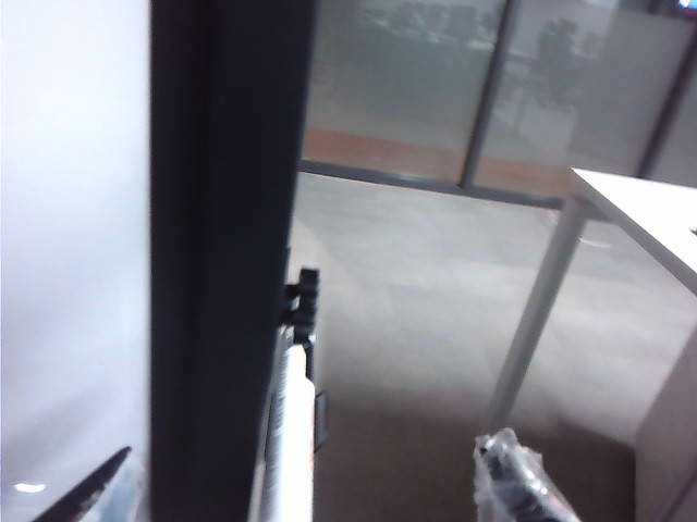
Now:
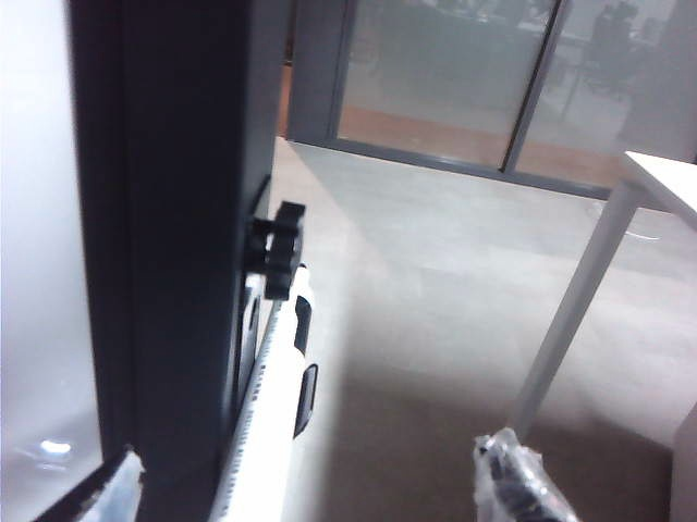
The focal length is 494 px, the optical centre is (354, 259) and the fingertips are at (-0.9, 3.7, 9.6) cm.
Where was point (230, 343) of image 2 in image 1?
[269, 384]
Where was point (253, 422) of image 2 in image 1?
[280, 445]
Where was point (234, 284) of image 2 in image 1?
[274, 340]
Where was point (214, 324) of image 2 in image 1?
[257, 372]
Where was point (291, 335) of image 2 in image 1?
[302, 369]
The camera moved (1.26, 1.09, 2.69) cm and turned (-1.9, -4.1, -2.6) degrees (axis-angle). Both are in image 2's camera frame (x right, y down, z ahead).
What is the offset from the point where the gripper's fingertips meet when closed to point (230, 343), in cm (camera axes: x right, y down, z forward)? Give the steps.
In image 1: (269, 384)
Lens distortion: small
With the camera's turn undone = (269, 384) rotated by (1.9, 4.1, 2.6) degrees = (300, 362)
Disparity in x = 300 - 230 = 70 px
Pixels from centre = 300 - 354 = -54 px
Depth = (focal length * move right - pixels from centre * move ahead) / disparity = (494 * 1.26 - (-54) * 2.69) / 70 = (622.44 - (-145.26)) / 70 = 767.7 / 70 = 11.0 cm
Right of the camera = (x - centre x) * depth / focal length = (230 - 354) * 11.0 / 494 = -2.8 cm
Down from the camera = (y - centre y) * depth / focal length = (343 - 259) * 11.0 / 494 = 1.9 cm
Offset = (right, down, depth) - fingertips = (-2.8, 1.9, 11.0) - (-0.9, 3.7, 9.6) = (-1.9, -1.8, 1.4) cm
Would the fingertips close on that exact spot? no
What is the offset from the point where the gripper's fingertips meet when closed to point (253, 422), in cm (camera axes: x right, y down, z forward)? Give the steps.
In image 1: (280, 445)
Lens distortion: small
With the camera's turn undone = (280, 445) rotated by (1.9, 4.1, 2.6) degrees = (309, 422)
Disparity in x = 309 - 253 = 56 px
Pixels from centre = 309 - 354 = -45 px
Depth = (focal length * move right - pixels from centre * move ahead) / disparity = (494 * 1.26 - (-45) * 2.69) / 56 = (622.44 - (-121.05)) / 56 = 743.49 / 56 = 13.3 cm
Right of the camera = (x - centre x) * depth / focal length = (253 - 354) * 13.3 / 494 = -2.7 cm
Down from the camera = (y - centre y) * depth / focal length = (422 - 259) * 13.3 / 494 = 4.4 cm
Offset = (right, down, depth) - fingertips = (-2.7, 4.4, 13.3) - (-0.9, 3.7, 9.6) = (-1.8, 0.7, 3.7) cm
Would the fingertips close on that exact spot? no
